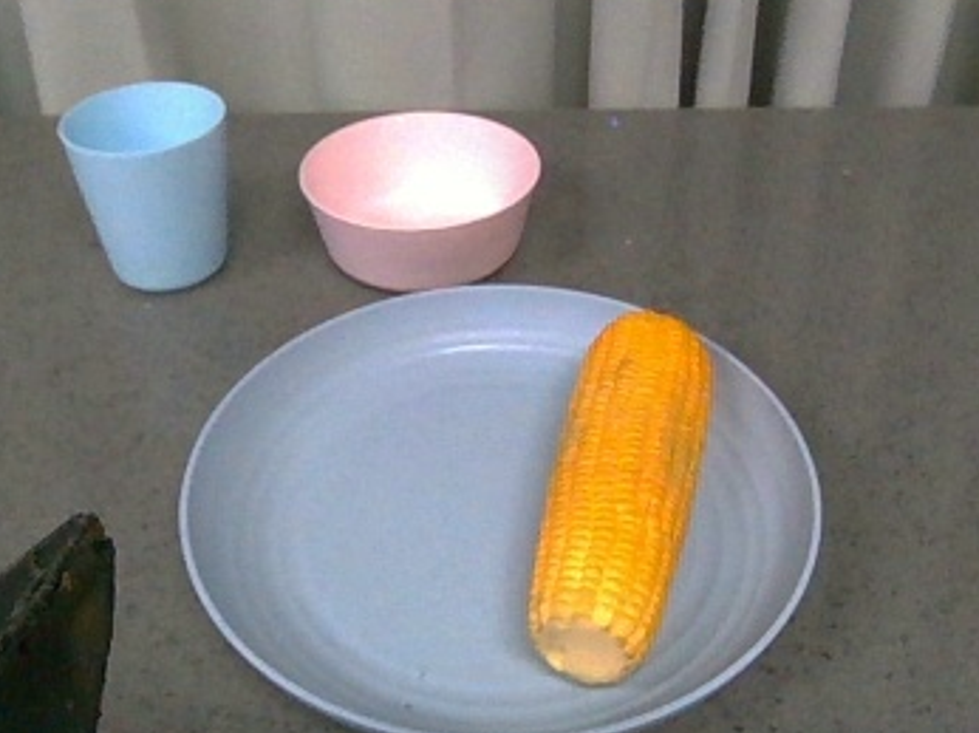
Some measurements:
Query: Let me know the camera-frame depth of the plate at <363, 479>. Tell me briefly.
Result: Roughly 433 mm.
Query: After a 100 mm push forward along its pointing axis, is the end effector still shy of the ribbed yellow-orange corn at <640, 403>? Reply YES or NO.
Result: YES.
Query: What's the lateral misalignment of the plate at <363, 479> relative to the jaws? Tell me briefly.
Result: 54 mm left.
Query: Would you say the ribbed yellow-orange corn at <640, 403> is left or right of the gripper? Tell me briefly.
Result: The ribbed yellow-orange corn at <640, 403>? right.
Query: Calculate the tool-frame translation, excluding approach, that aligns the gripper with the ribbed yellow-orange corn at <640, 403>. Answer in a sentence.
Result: Go 47 mm right and 165 mm down.
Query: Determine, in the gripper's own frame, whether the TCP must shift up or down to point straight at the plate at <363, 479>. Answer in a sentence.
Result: It's down in the gripper's frame.
